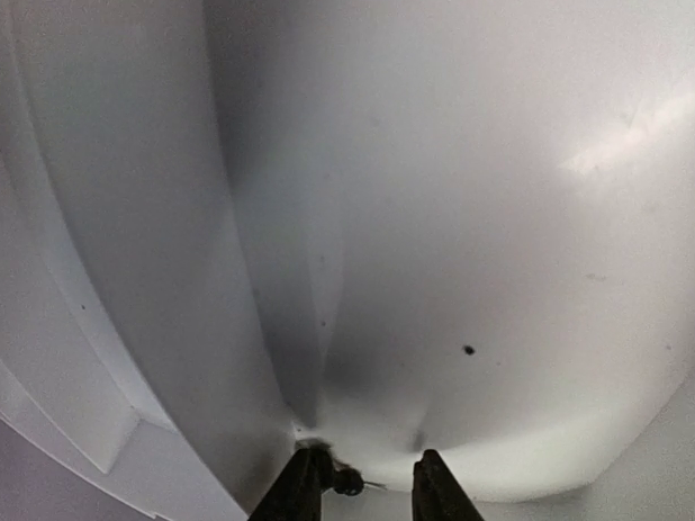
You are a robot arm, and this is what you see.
> Relative to the spot at (296, 218), how far back does the spot at (89, 373) sit? Answer in cm. Number only.
5.5
> Work out how far the spot at (219, 493) is from the spot at (391, 406). Answer in cm. Number only.
8.2
> From where the camera sits, does the spot at (219, 493) lie nearer than the spot at (391, 406)?
no
